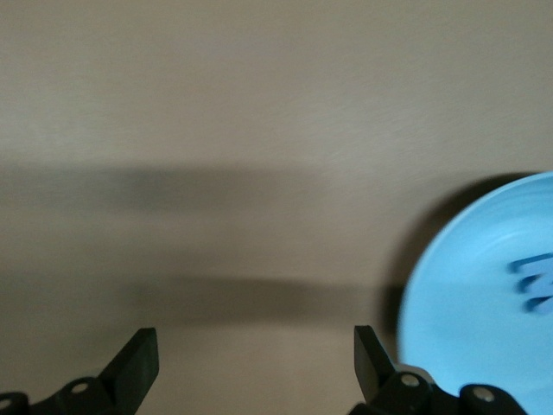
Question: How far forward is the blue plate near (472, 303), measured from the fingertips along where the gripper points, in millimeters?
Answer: 57 mm

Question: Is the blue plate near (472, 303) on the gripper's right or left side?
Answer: Right

